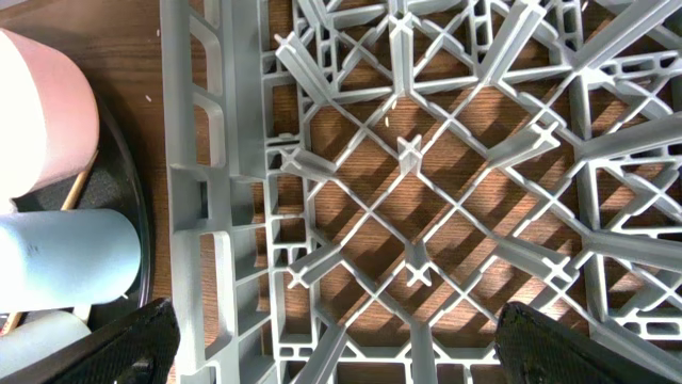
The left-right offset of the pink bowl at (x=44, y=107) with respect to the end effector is 188 millimeters to the left.
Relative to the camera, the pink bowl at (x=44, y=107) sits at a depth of 218 millimeters.
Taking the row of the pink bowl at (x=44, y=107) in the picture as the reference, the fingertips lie below it.
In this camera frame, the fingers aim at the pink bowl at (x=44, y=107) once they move up.
